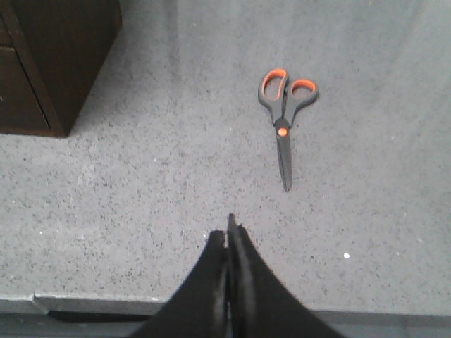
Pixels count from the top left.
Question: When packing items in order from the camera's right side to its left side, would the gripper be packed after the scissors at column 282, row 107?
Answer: Yes.

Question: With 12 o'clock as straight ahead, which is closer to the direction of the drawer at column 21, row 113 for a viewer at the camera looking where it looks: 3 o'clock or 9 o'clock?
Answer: 9 o'clock.

